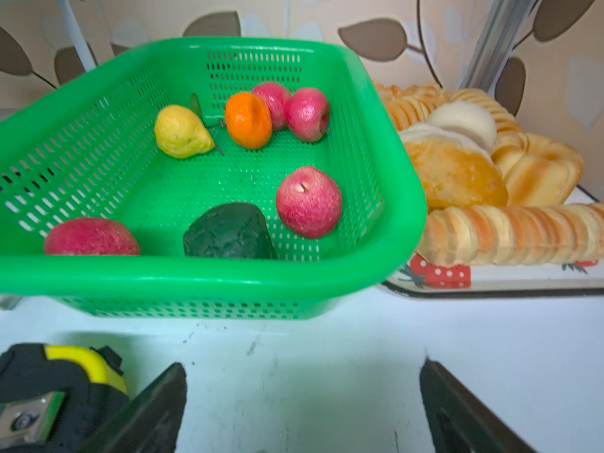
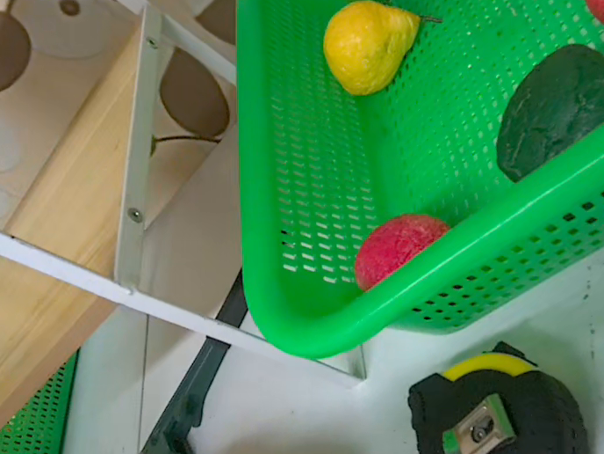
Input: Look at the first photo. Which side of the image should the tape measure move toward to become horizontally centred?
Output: right
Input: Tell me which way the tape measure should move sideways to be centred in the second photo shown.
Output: left
